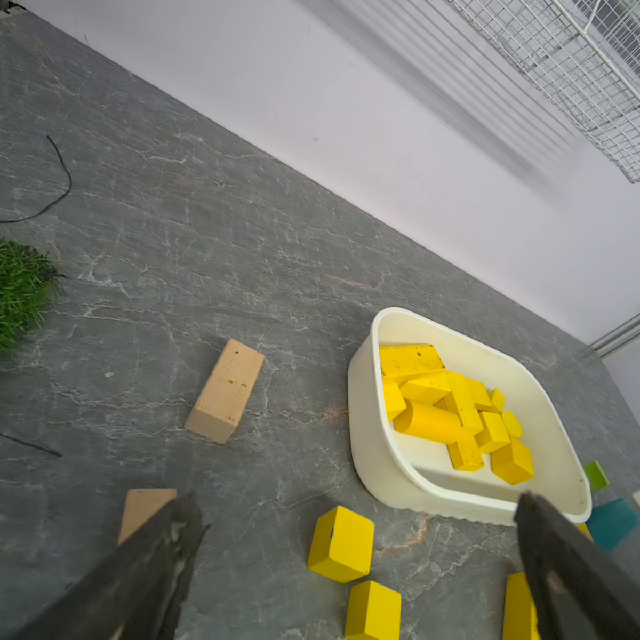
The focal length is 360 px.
depth from camera for the yellow cube
Answer in centimetres.
Answer:
22.3
How far is it from the tan block at (225,391) over to the yellow cube at (341,542) (centimetres)?
Answer:
11.6
What width must the gripper clear to close on the tan block (centimetres)?
Answer:
3.0
Is the yellow cube's width under 6 centimeters? True or false?
Answer:
true
From where this photo was taken, how far away is the tan block (centimetres)?
Answer:
24.1
